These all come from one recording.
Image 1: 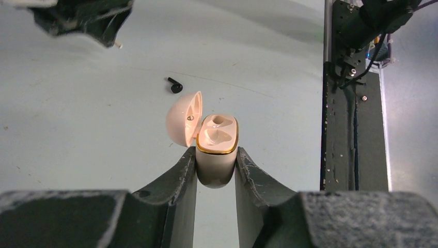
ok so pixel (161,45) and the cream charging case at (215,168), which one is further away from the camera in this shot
pixel (161,45)
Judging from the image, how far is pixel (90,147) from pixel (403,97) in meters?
0.575 metres
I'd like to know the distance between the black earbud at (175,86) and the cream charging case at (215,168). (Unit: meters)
0.254 metres
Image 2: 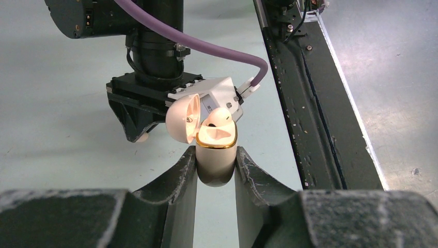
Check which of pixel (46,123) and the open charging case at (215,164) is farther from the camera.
pixel (46,123)
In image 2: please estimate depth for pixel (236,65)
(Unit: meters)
0.410 metres
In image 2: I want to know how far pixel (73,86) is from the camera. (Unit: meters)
0.370 metres
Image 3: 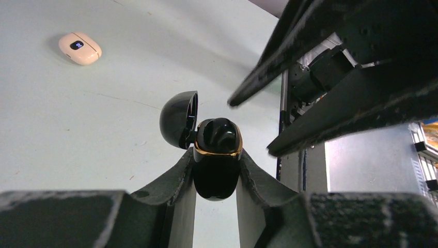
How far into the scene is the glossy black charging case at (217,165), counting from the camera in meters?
0.098 metres
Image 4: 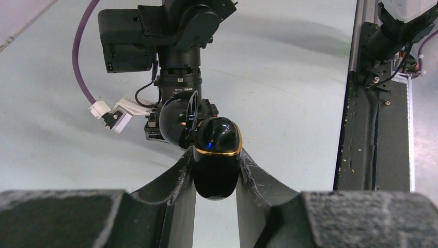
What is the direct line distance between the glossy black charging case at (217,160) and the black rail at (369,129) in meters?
0.434 metres
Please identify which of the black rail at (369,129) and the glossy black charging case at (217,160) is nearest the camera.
the glossy black charging case
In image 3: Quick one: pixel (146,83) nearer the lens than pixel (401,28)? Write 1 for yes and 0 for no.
0
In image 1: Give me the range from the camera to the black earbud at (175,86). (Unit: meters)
0.346 metres
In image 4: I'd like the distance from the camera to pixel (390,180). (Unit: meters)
0.378 metres
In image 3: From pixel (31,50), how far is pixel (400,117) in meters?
0.433 metres
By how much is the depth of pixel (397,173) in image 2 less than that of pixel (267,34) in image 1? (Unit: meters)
0.081 metres
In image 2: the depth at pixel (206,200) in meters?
0.315 metres
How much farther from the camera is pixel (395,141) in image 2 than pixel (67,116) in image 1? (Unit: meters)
0.061 metres
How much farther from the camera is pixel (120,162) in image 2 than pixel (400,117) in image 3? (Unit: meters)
0.238 metres
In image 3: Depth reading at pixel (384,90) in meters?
0.091 metres
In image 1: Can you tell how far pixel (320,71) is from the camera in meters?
0.427 metres
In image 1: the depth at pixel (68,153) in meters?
0.291 metres
